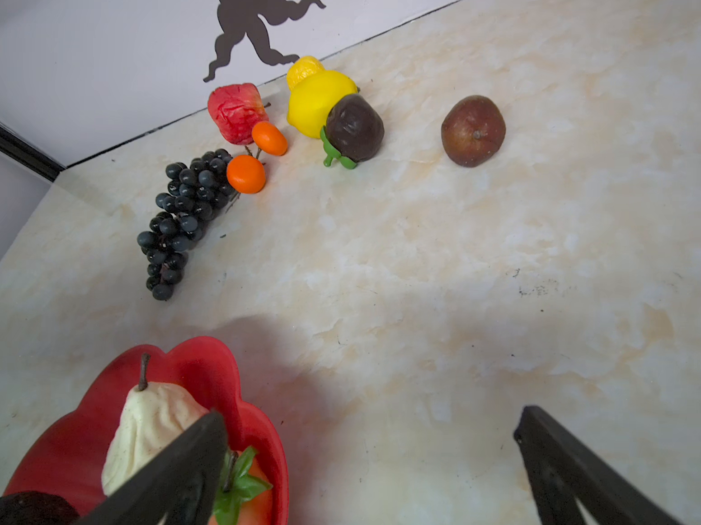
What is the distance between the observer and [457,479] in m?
0.177

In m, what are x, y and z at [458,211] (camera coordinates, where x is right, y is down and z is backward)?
(0.094, -0.042, -0.256)

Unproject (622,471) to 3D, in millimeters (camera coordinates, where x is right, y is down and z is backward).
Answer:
(140, 100, -149)

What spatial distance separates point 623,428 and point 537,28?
14.54 inches

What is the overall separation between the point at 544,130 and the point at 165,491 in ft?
1.062

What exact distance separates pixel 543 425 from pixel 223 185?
1.296ft

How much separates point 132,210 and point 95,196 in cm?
14.5

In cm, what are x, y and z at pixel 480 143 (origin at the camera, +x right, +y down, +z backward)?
(10.7, -9.2, -24.0)

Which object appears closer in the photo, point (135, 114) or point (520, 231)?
point (520, 231)

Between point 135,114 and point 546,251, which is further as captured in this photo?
point 135,114

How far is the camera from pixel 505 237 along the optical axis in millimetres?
228

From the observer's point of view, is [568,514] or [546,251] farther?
[546,251]

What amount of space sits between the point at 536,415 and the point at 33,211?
3.177 ft

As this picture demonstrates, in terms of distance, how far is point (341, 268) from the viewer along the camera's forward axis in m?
0.280

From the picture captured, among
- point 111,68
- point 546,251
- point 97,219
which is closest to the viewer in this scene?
point 546,251

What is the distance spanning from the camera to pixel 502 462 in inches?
6.72

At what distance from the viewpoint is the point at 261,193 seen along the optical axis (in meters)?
0.379

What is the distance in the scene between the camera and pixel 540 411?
86 millimetres

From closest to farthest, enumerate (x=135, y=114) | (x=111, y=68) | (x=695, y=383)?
(x=695, y=383)
(x=111, y=68)
(x=135, y=114)

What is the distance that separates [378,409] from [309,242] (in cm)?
16.3

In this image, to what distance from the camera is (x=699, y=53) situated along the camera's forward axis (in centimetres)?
22.7

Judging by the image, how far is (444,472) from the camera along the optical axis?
0.181 meters

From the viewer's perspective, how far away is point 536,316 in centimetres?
19.5
